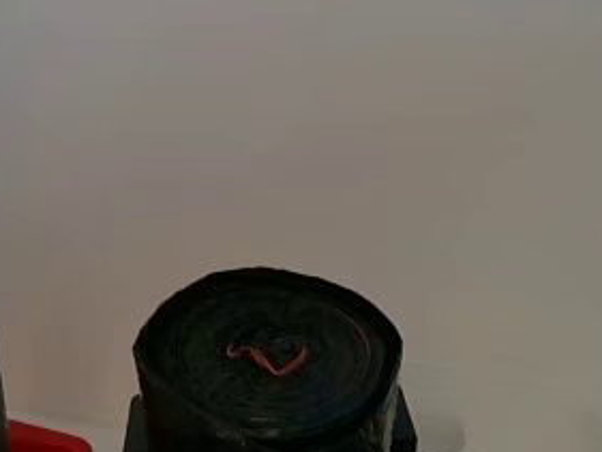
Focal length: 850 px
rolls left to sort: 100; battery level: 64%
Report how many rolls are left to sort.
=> 100 rolls
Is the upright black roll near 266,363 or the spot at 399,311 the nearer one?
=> upright black roll near 266,363
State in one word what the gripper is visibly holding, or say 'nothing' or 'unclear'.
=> Unclear
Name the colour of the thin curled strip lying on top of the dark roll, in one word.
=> Red
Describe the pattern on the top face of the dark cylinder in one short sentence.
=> It has fine concentric rings, like the edges of wound layers.
